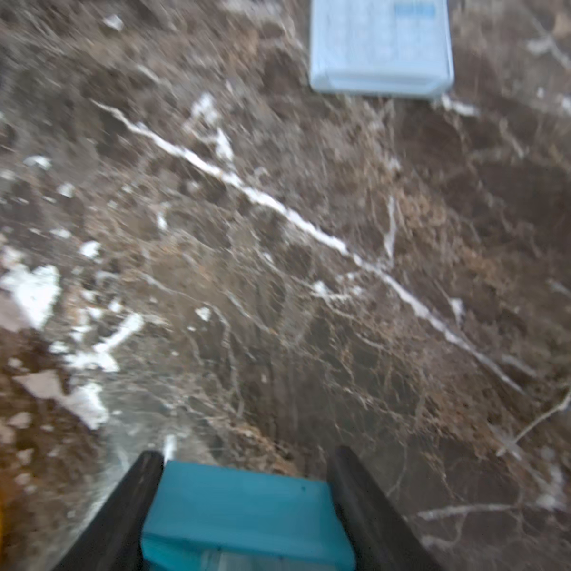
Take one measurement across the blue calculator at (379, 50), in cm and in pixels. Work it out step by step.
Physical span ≈ 8.1 cm
Edges: (309, 50), (451, 50)
Span in pixels = 451 - 309 = 142 px
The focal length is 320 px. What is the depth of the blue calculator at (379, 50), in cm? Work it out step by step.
Depth = focal length × physical span / span in pixels = 320 × 8.1 / 142 = 18.3 cm
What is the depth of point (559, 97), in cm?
19.6
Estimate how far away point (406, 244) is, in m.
0.176
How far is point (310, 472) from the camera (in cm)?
15.1
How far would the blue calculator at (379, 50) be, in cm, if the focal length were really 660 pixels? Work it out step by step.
Depth = focal length × physical span / span in pixels = 660 × 8.1 / 142 = 37.6 cm
